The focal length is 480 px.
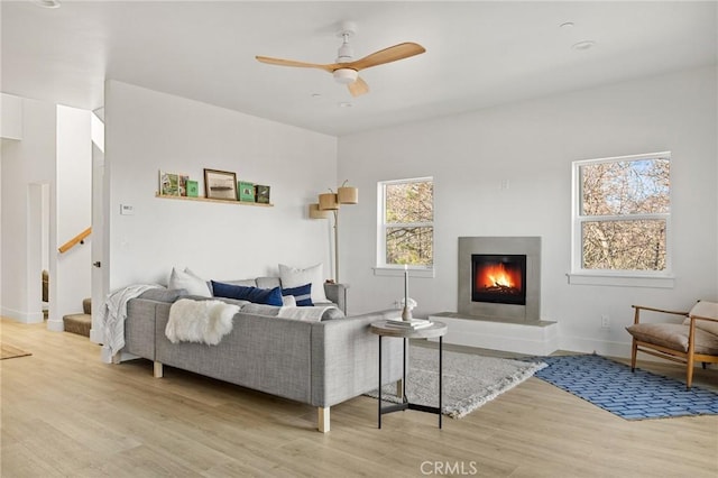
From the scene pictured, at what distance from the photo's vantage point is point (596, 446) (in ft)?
9.07

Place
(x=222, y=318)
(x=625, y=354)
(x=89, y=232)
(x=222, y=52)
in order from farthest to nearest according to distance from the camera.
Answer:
(x=89, y=232) > (x=625, y=354) > (x=222, y=52) > (x=222, y=318)

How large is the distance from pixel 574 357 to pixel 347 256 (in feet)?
11.3

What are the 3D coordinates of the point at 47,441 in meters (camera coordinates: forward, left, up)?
(2.81, 1.81, -1.17)

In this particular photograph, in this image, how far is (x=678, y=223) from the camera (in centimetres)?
461

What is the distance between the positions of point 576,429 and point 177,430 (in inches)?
97.1

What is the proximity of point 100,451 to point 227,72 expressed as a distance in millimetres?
3338

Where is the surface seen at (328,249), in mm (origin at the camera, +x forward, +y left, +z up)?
(7207, 459, -158)

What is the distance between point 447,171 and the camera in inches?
245

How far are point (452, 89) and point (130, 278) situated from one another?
383 cm

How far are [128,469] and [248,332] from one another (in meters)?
1.08

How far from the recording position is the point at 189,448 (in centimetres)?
272

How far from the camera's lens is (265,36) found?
377 cm

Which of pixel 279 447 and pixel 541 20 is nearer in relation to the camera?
pixel 279 447

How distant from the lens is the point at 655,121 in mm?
4742

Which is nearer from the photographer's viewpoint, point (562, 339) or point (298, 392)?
point (298, 392)

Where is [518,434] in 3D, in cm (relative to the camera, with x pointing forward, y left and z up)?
(292, -96, -118)

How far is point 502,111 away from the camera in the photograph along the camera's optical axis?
18.7 feet

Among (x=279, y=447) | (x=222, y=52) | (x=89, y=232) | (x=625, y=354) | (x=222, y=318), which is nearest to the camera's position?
(x=279, y=447)

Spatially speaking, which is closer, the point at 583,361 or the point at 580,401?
the point at 580,401

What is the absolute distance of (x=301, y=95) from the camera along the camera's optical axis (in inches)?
209

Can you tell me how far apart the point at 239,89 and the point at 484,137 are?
9.50 feet

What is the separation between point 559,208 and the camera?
5301 mm
